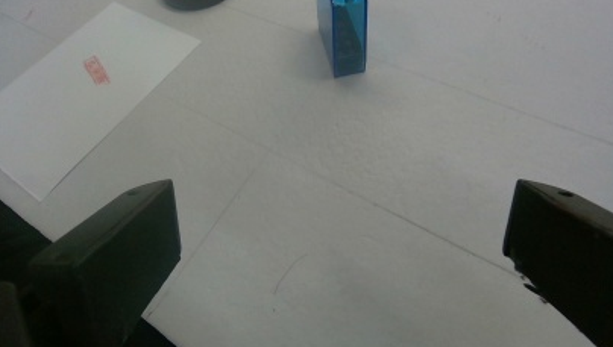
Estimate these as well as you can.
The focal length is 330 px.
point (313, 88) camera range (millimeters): 213
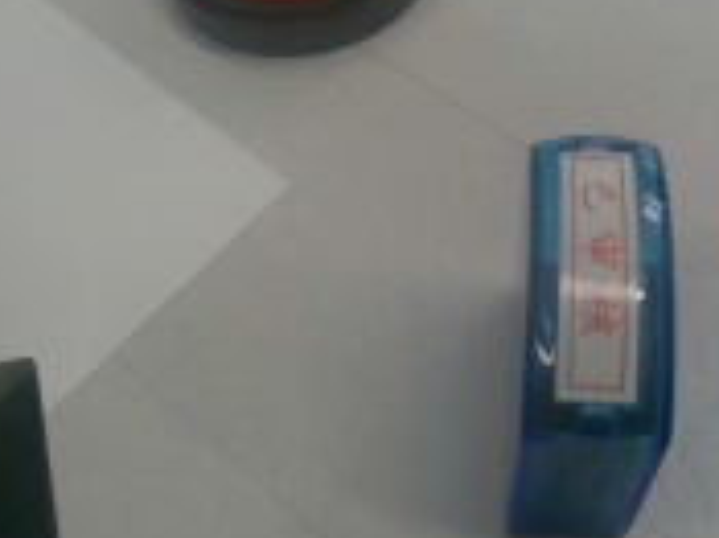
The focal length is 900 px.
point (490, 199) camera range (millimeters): 192
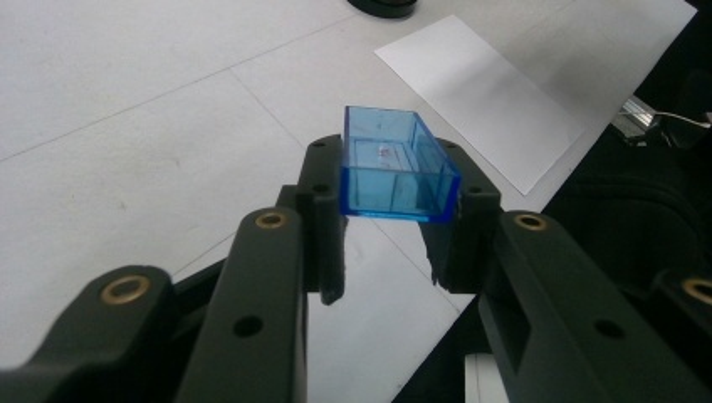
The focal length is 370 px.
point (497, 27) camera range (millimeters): 330
